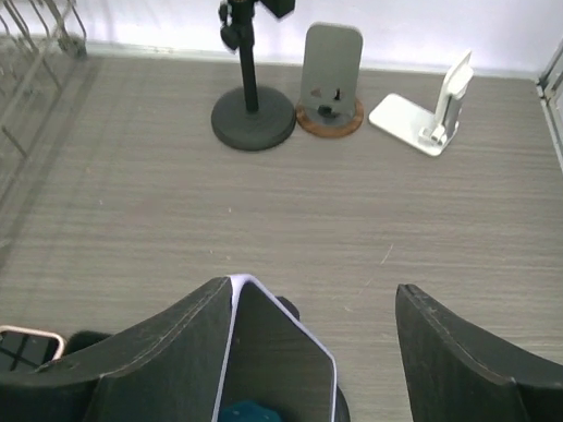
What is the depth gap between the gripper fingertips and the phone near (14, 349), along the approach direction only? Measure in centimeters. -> 9.6cm from the fingertips.
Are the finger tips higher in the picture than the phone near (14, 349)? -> Yes.
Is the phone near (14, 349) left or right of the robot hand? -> Going by the photo, left.
